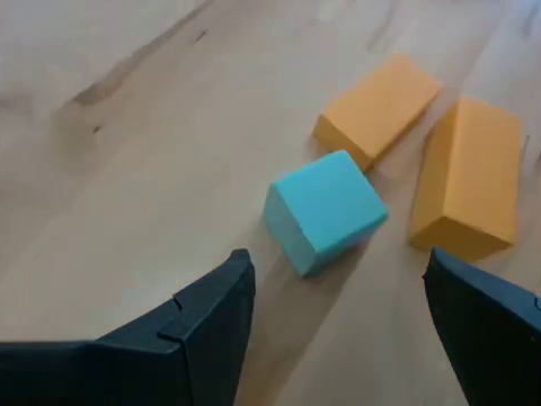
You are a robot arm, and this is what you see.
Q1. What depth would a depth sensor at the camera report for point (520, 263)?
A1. roughly 5.9in

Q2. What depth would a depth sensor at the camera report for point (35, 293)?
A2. roughly 4.8in

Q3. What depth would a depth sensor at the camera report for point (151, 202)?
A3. roughly 5.5in

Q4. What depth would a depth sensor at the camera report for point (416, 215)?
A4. roughly 5.8in

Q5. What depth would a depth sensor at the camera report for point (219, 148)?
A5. roughly 6.0in

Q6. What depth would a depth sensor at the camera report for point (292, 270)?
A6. roughly 5.4in

